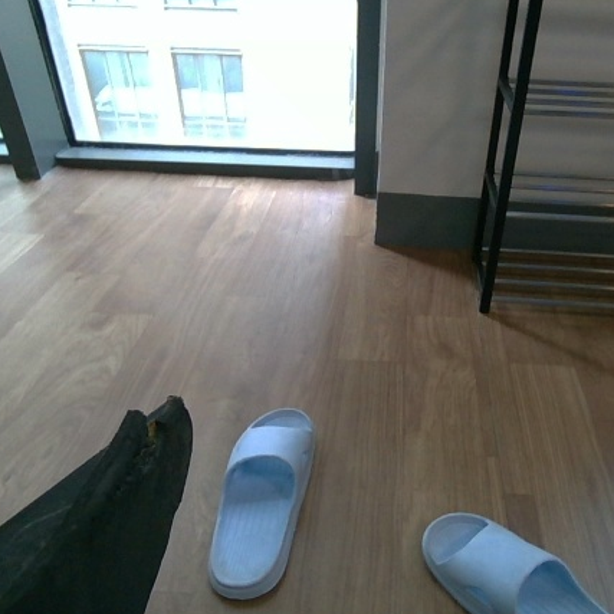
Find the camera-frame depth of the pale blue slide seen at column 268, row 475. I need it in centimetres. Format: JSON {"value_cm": 68.0}
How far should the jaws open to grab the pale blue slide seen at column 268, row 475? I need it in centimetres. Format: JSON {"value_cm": 9.2}
